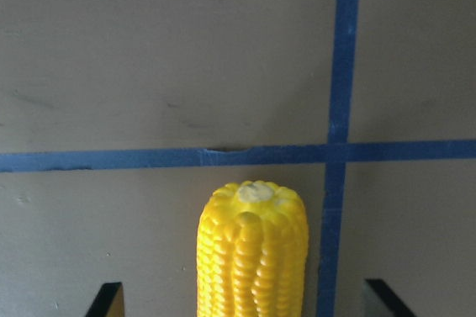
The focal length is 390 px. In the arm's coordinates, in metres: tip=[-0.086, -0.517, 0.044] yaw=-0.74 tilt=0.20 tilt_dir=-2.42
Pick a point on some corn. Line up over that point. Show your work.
Corn: at (252, 230)
Where the gripper would land: (239, 289)
Offset right in the picture ~ 0.005 m
Offset up in the picture ~ 0.025 m
Picture right, in the arm's axes = (cos(yaw), sin(yaw)) = (cos(-0.74), sin(-0.74)) = (0.738, -0.674)
Picture up, in the arm's axes = (-sin(yaw), cos(yaw)) = (0.674, 0.738)
Move = offset right * picture right + offset up * picture up = 0.005 * (0.738, -0.674) + 0.025 * (0.674, 0.738) = (0.021, 0.015) m
Target = tip + move = (-0.086, -0.517) + (0.021, 0.015) = (-0.065, -0.502) m
Distance to move = sqrt(0.021**2 + 0.015**2) = 0.026 m
Lined up to begin with (within 0.02 m)? 0.026 >= 0.02, so no
